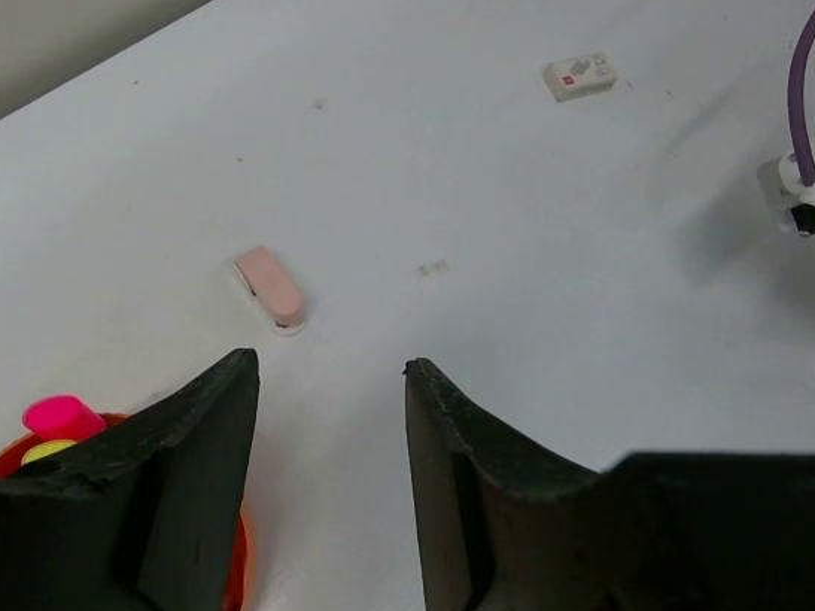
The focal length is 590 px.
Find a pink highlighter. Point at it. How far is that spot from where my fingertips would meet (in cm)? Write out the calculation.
Where the fingertips would meet: at (327, 366), depth ≈ 14.9 cm
Pink highlighter: at (55, 418), depth ≈ 25.5 cm
Ahead = object depth - fingertip depth = 25.5 - 14.9 = 10.6 cm
Right of the fingertips ≈ -12.4 cm
Down from the fingertips ≈ 3.5 cm
Straight-line distance = √(ahead² + right² + down²) = √(10.6² + (-12.4)² + 3.5²) = 16.7 cm
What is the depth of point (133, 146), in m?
0.457
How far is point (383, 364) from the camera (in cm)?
41.3
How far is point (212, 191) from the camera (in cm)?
44.9
